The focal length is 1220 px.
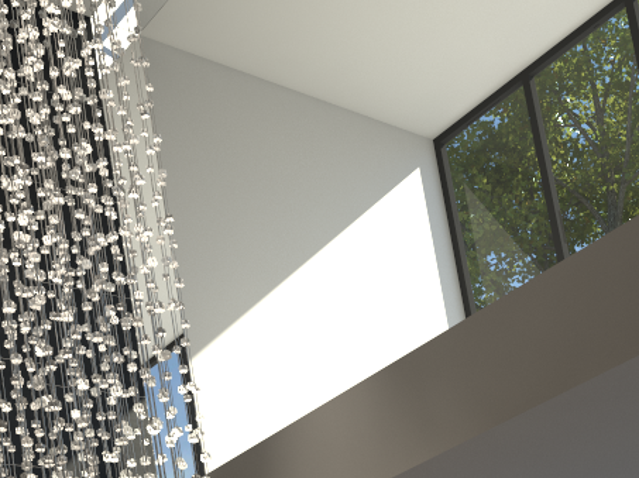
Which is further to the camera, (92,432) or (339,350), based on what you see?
(339,350)

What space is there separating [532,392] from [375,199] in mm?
3794

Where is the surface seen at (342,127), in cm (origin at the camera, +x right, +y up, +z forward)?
(16, 69, 868)

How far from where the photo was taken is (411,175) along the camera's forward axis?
29.3 ft

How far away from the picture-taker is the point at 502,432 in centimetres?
512

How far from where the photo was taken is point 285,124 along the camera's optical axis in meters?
8.35

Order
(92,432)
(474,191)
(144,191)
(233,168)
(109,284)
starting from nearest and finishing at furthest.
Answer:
1. (92,432)
2. (109,284)
3. (144,191)
4. (233,168)
5. (474,191)

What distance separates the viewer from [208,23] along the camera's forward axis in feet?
25.9

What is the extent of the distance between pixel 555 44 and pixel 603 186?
3.42 feet

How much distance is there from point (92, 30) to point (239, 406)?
2213 mm

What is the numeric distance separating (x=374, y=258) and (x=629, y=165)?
172cm

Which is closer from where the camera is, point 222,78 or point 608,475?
point 608,475

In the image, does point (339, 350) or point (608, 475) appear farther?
point (339, 350)

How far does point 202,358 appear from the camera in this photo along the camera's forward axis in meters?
7.06

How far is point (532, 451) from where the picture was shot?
5436 mm

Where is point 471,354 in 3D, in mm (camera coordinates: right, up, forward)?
(631, -455, 5227)

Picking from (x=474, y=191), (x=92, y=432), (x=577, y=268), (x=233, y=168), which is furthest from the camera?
(x=474, y=191)

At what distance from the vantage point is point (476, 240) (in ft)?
28.7

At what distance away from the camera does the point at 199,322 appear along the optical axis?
7173mm

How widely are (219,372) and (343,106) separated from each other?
2.40 m

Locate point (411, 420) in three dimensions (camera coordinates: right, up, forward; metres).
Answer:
(0.39, -0.76, 5.45)

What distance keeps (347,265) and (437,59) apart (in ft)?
4.63

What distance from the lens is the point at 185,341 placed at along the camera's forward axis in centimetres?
526
